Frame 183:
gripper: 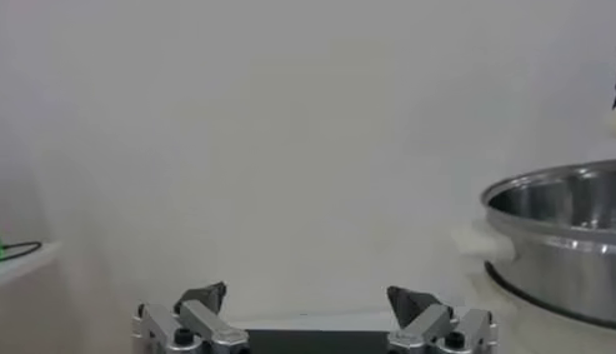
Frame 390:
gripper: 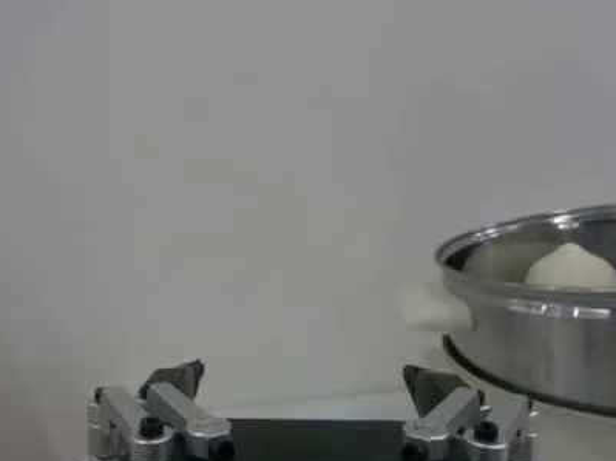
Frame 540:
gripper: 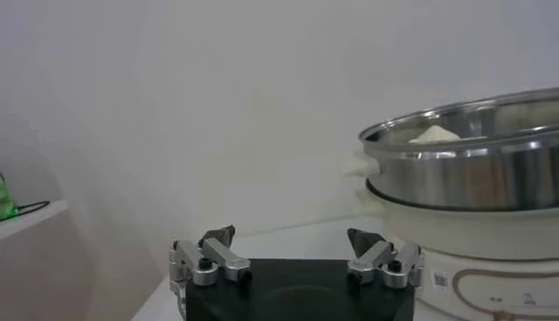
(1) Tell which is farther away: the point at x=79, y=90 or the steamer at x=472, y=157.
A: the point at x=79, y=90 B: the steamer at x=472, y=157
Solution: A
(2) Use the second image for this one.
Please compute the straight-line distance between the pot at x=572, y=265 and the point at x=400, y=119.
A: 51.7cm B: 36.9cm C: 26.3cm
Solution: C
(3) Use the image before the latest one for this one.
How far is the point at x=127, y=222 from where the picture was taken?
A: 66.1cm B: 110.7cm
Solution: A
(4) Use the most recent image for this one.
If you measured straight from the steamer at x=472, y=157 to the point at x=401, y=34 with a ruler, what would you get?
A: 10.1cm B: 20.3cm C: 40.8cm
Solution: C
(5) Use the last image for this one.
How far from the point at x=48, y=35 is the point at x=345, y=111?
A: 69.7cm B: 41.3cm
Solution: A
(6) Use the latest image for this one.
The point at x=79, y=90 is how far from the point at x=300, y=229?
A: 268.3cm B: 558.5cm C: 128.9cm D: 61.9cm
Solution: D
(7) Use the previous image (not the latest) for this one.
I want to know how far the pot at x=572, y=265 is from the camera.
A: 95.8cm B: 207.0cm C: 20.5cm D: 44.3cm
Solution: D
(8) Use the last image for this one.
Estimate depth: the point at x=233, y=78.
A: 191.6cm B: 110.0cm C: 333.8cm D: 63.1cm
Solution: D
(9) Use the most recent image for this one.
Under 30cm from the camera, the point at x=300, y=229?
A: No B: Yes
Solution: A
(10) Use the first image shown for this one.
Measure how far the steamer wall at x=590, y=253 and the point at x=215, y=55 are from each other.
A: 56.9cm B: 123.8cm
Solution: A
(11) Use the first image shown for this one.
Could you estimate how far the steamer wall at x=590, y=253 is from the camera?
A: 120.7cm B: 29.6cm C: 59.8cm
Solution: B
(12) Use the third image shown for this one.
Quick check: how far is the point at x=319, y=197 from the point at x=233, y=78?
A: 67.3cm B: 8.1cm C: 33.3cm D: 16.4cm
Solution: C
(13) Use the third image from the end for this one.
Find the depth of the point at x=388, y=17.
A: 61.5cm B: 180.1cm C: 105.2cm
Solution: A
